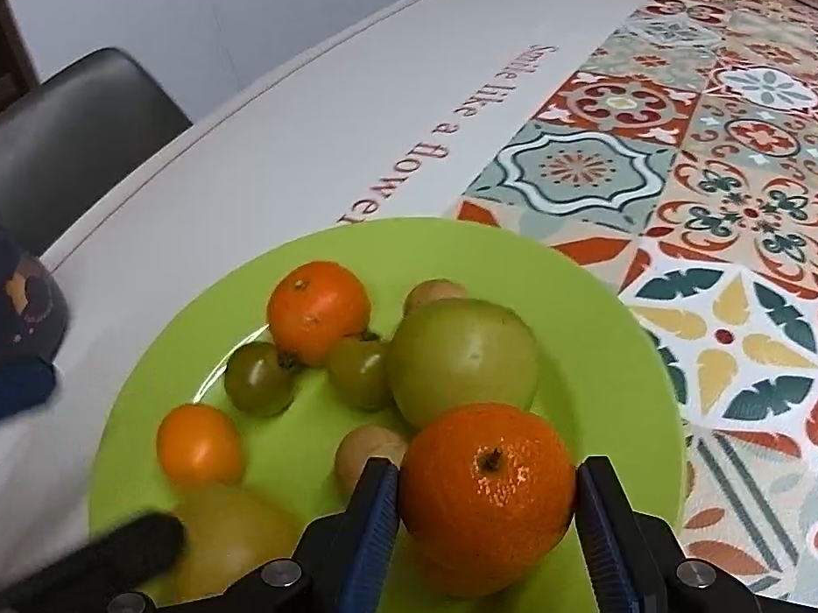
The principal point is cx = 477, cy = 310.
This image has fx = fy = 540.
1. Estimate the offset from the camera to the large green apple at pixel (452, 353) in inches, expressed along x right, y down, z forward.
(-0.4, 0.3, 6.2)
